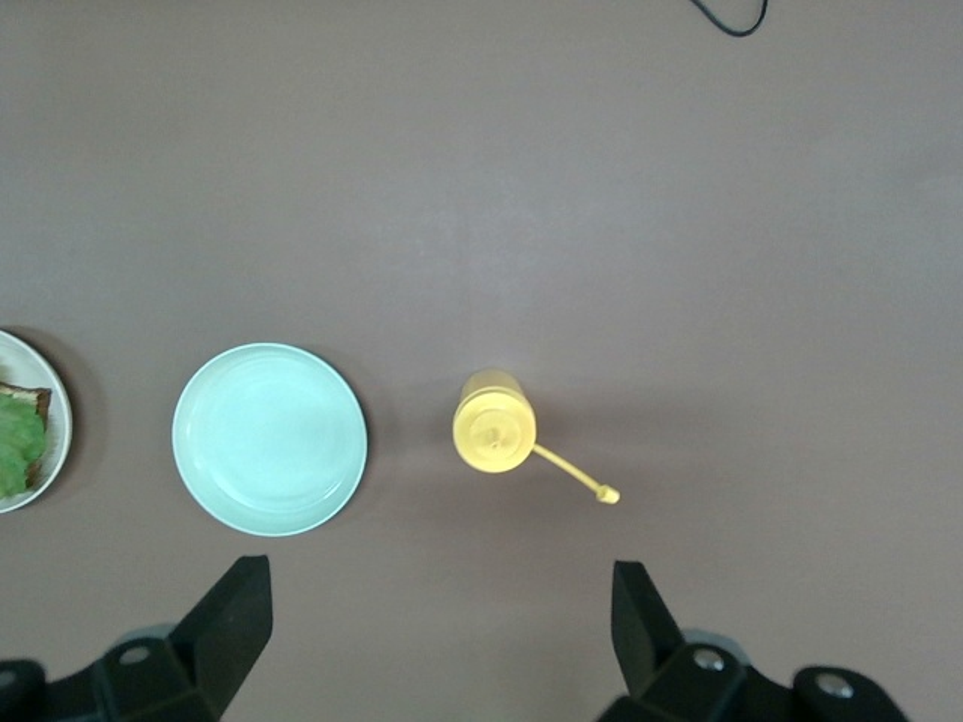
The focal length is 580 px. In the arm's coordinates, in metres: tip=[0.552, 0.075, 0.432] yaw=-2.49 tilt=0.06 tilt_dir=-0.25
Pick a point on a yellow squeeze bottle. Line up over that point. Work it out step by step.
Yellow squeeze bottle: pixel (492, 427)
Where the gripper would land: (480, 420)
Offset right in the picture ≈ 0.009 m
Offset up in the picture ≈ -0.006 m
Picture right, in the arm's axes = (cos(yaw), sin(yaw)) = (cos(-2.49), sin(-2.49)) = (-0.795, -0.606)
Picture up, in the arm's axes = (-sin(yaw), cos(yaw)) = (0.606, -0.795)
Move = offset right × picture right + offset up × picture up = 0.009 × (-0.795, -0.606) + (-0.006) × (0.606, -0.795) = (-0.011, -0.001) m
Target = tip + move = (0.552, 0.075) + (-0.011, -0.001) = (0.541, 0.074) m
Length of the move = √((-0.011)² + (-0.001)²) = 0.011 m
Already lined up (within 0.02 m)? 0.011 < 0.02, so yes
